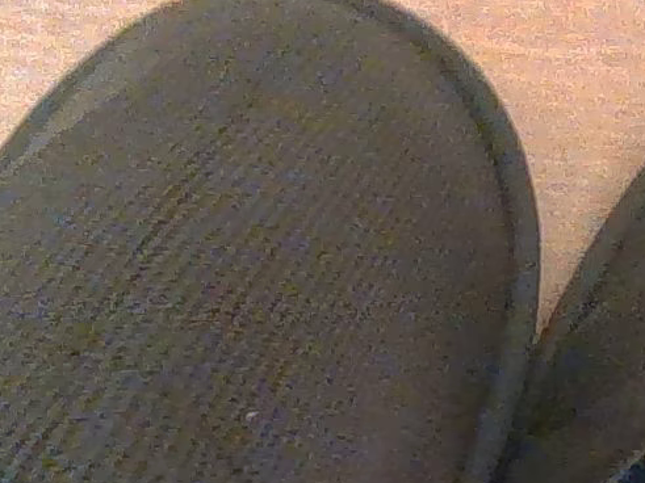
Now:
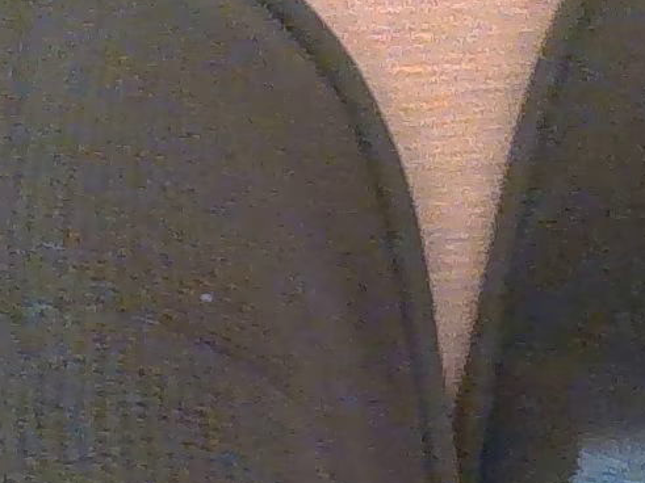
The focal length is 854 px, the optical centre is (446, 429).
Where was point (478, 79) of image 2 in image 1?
[564, 174]
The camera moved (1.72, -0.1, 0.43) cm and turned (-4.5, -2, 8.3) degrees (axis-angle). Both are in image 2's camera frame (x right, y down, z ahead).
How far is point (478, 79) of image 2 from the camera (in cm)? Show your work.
In image 1: (564, 174)
Lens distortion: small
Corrected for the turn = (564, 174) rotated by (4.5, 2, -8.3) degrees = (554, 81)
Disparity in x = 554 - 478 = 76 px
Pixels from centre = 554 - 446 = 108 px
Depth = (focal length * move right - pixels from centre * move ahead) / disparity = (854 * 1.72 - 108 * 0.43) / 76 = (1468.88 - 46.44) / 76 = 1422.44 / 76 = 18.7 cm
